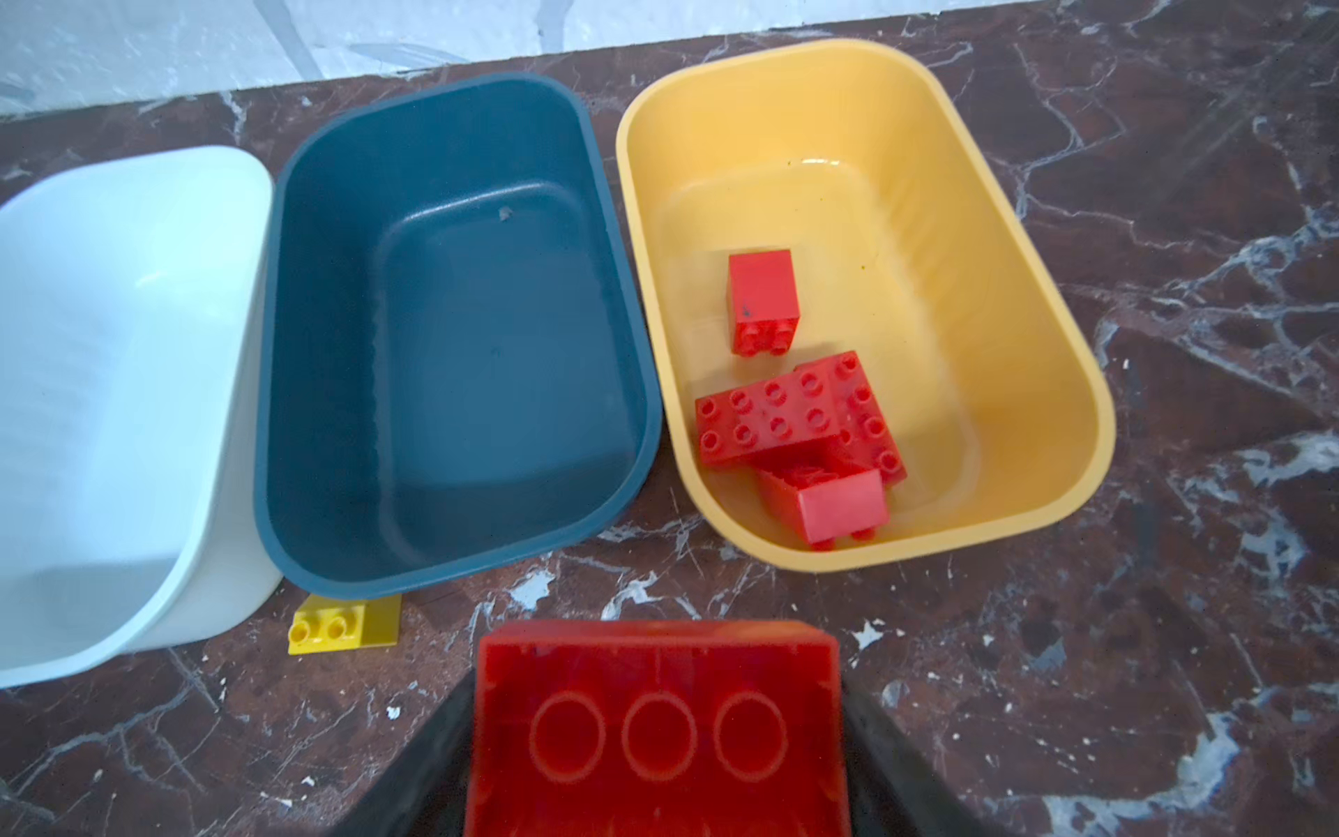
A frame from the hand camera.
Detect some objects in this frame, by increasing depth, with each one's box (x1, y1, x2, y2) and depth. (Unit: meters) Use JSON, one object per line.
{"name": "yellow toy brick", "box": [289, 594, 401, 655], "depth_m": 0.203}
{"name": "blue plastic bin", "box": [256, 75, 662, 599], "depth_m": 0.268}
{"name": "yellow plastic bin", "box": [617, 40, 1114, 571], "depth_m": 0.289}

